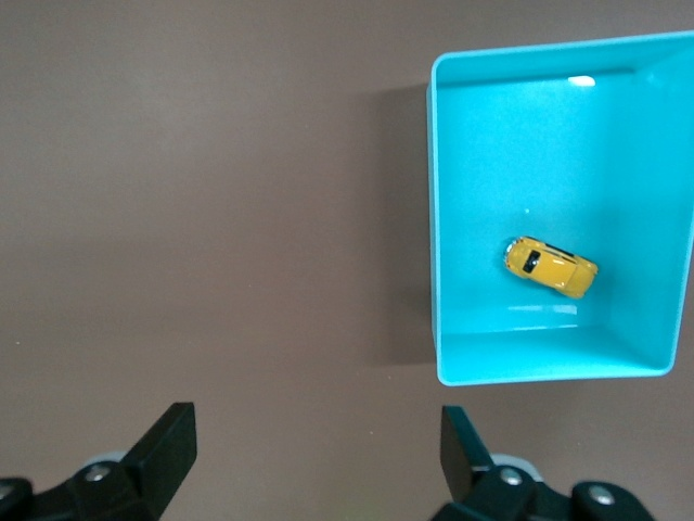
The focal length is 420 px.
- So which is further, the spot at pixel (403, 30) or the spot at pixel (665, 376)?
- the spot at pixel (665, 376)
- Camera-to-spot at pixel (440, 40) range? No need to be exact.
- approximately 44 cm
- Quick one: depth of the spot at pixel (28, 186)? No need to be exact.
- approximately 50 cm
- Can you tell how much farther the camera is from the spot at pixel (174, 320) than from the spot at pixel (316, 48)? No need to be exact.
- approximately 9 cm
- Less than 23 cm from the camera: is that where the spot at pixel (464, 192) is? Return a boolean.
- false
